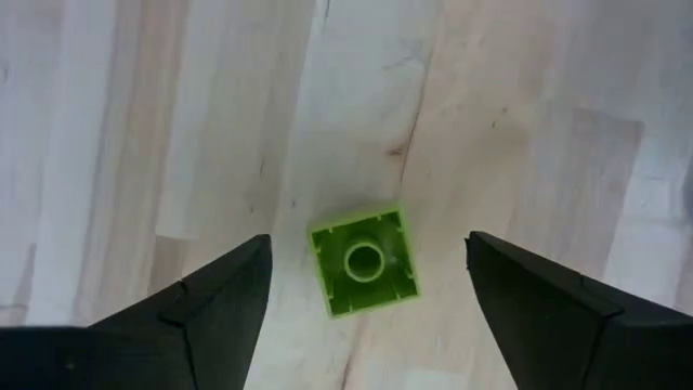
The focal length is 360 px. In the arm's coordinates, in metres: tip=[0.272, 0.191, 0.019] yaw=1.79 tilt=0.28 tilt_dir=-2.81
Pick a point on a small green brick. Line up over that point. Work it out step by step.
Small green brick: pixel (363, 263)
Where the gripper would land: (377, 246)
Offset right in the picture ≈ -0.006 m
Offset up in the picture ≈ -0.007 m
Picture right, in the arm's axes = (cos(yaw), sin(yaw)) = (cos(1.79), sin(1.79)) = (-0.217, 0.976)
Picture up, in the arm's axes = (-sin(yaw), cos(yaw)) = (-0.976, -0.217)
Move = offset right · picture right + offset up · picture up = -0.006 · (-0.217, 0.976) + (-0.007) · (-0.976, -0.217) = (0.008, -0.004) m
New position = tip + move = (0.272, 0.191) + (0.008, -0.004) = (0.280, 0.187) m
Length of the move = √(0.008² + (-0.004)²) = 0.009 m
Lined up already (within 0.02 m)? 0.009 < 0.02, so yes
